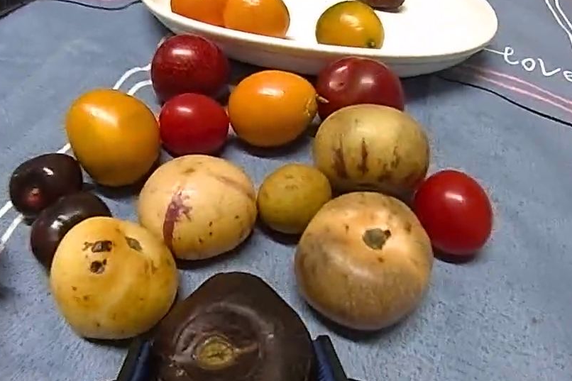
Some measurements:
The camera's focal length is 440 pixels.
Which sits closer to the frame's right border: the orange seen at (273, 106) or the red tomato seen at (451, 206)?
The red tomato
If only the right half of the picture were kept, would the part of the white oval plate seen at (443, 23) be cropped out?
No
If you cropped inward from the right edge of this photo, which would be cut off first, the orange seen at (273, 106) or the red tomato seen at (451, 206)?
The red tomato
